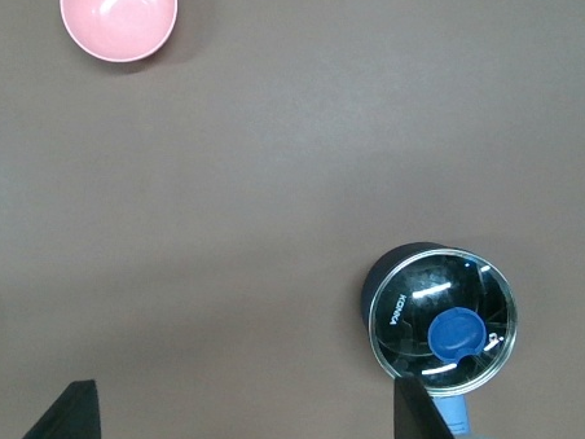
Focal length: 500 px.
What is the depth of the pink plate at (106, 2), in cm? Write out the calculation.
Physical size ≈ 13.8 cm
Endpoints: (60, 2), (176, 2)
Apparent size = 176 - 60 = 116 px
Distance from the camera = focal length · physical size / apparent size = 500 · 13.8 / 116 = 59.5 cm
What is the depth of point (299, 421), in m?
0.66
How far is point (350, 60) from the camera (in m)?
0.64
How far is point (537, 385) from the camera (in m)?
0.66
